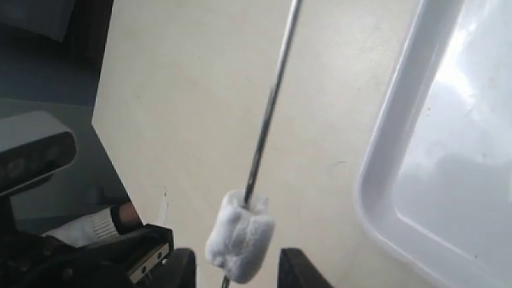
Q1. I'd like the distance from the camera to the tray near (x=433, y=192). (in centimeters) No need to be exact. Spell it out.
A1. Twenty-one centimetres.

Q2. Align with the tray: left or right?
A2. Right.

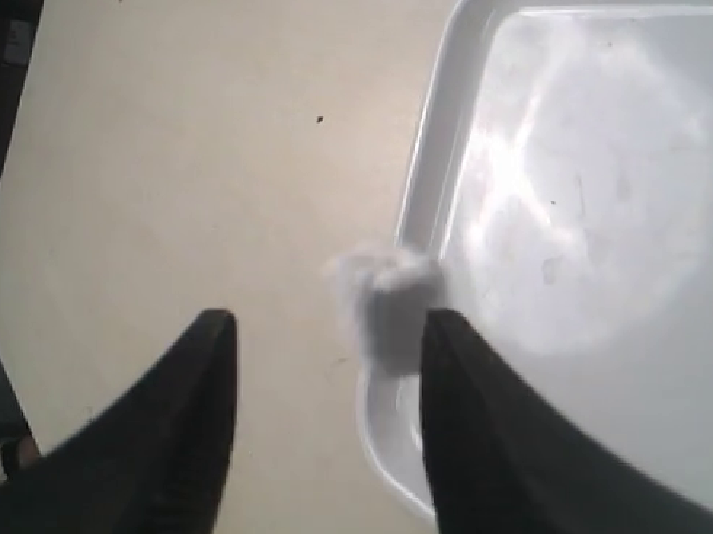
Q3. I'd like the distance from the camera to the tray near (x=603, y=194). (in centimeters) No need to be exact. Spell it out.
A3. Twenty-two centimetres.

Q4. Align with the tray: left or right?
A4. Right.

